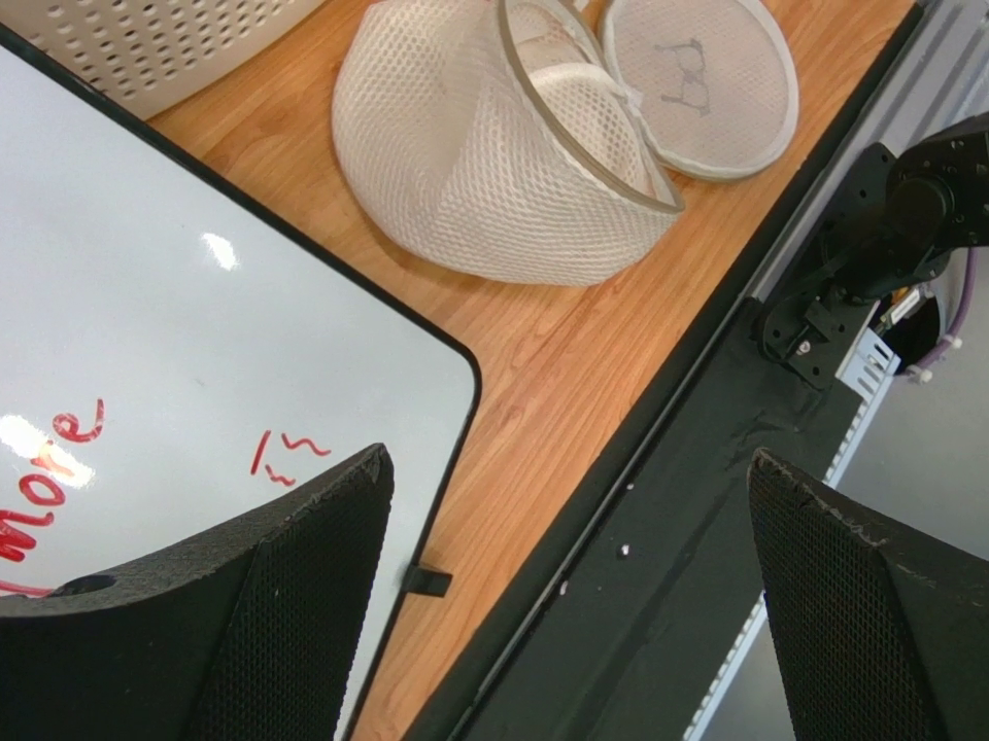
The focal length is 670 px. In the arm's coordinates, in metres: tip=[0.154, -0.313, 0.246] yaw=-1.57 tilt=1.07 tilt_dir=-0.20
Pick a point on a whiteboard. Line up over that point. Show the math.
Whiteboard: at (135, 310)
Going straight down, the gripper lands at: (431, 475)
Offset right in the image ≈ -0.116 m
Offset up in the image ≈ 0.051 m
Image right, in the arm's axes = (cos(yaw), sin(yaw)) = (cos(-1.57), sin(-1.57)) = (0.001, -1.000)
Image up, in the arm's axes = (-sin(yaw), cos(yaw)) = (1.000, 0.001)
Move = offset right * image right + offset up * image up = -0.116 * (0.001, -1.000) + 0.051 * (1.000, 0.001) = (0.051, 0.116) m
New position = tip + move = (0.154, -0.313) + (0.051, 0.116) = (0.205, -0.197) m
Length of the move = sqrt(0.051^2 + 0.116^2) = 0.127 m
Lined up before the move (within 0.02 m)? 0.127 >= 0.02, so no
